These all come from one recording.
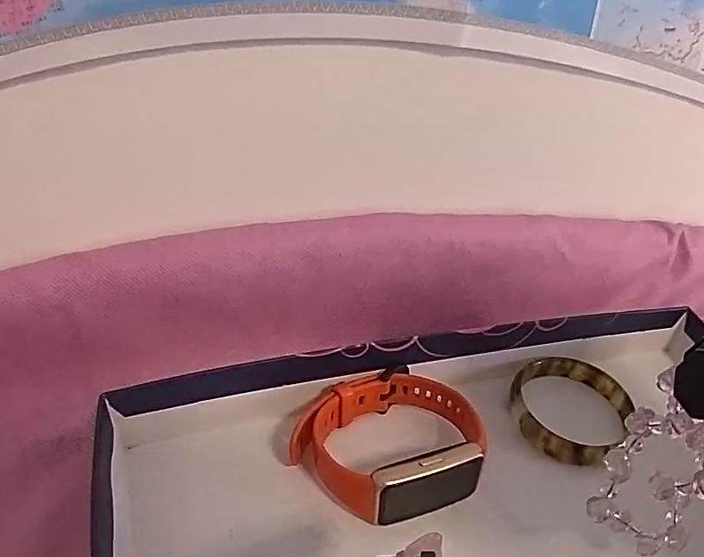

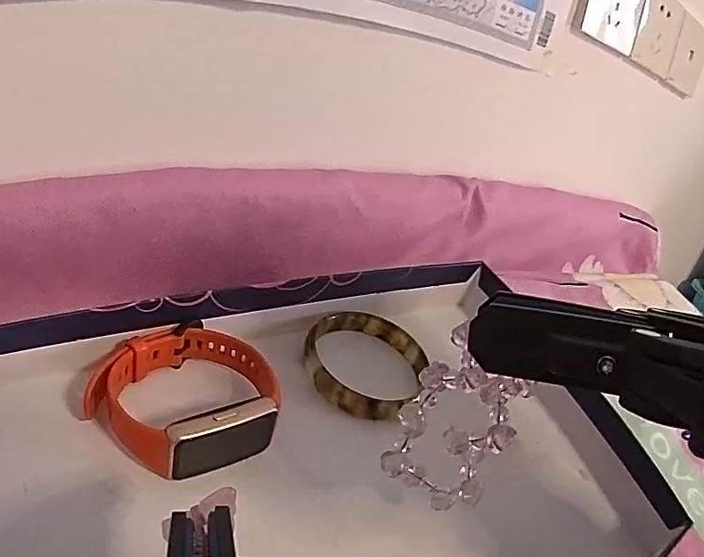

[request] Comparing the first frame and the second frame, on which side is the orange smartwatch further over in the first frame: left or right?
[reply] Right.
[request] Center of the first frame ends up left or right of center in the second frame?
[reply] Left.
